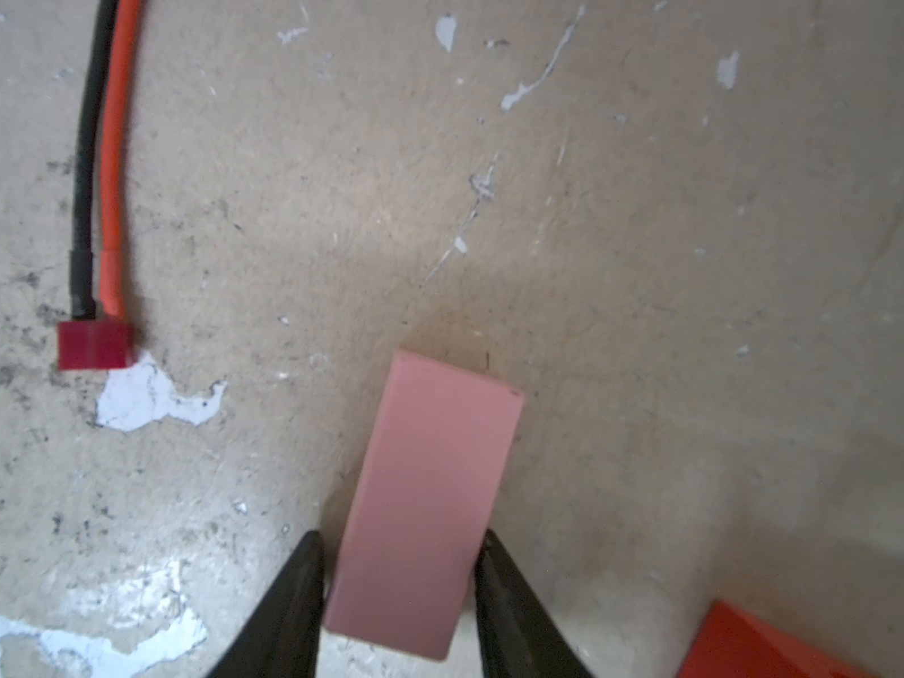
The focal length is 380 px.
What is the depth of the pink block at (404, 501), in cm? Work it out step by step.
Physical size ~ 2.9 cm
Edges: (357, 488), (487, 525)
Size in the image = sqrt((487 - 357)**2 + (525 - 488)**2) = 135 px
Distance = focal length * physical size / size in the image = 380 * 2.9 / 135 = 8.2 cm
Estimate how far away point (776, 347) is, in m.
0.100
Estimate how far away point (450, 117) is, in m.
0.094
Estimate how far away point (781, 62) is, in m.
0.096
